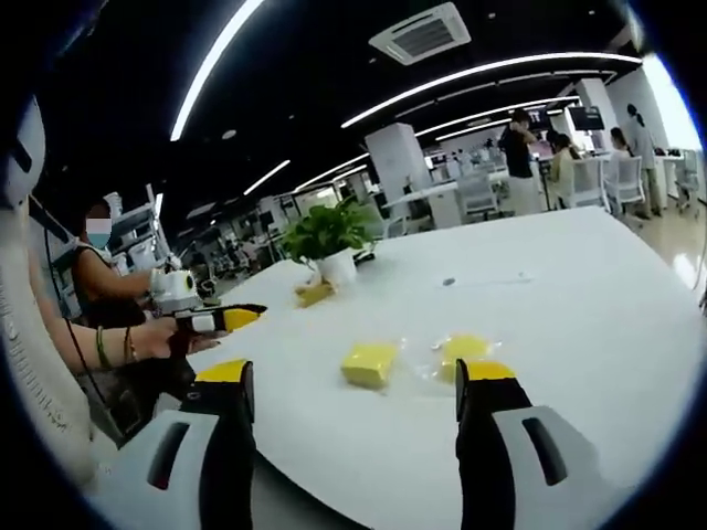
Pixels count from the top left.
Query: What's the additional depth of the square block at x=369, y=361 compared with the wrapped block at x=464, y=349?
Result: 0.058 meters
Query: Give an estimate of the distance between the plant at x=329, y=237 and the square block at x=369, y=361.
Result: 0.531 meters
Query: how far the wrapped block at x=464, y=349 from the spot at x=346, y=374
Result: 0.216 meters
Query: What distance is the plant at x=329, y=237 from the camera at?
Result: 0.832 meters
